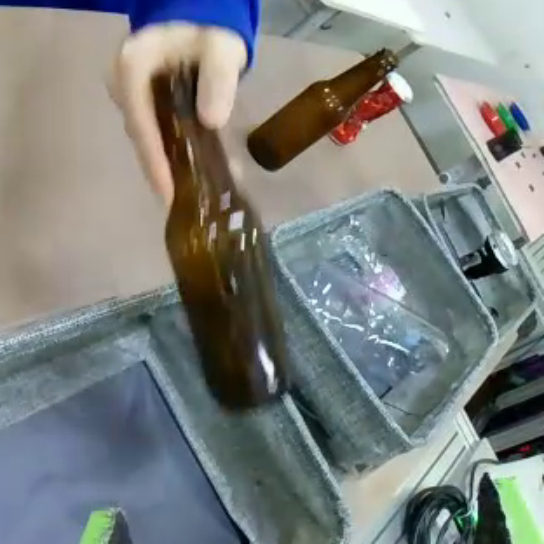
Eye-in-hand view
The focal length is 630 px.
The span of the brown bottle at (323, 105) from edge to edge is 53 mm.
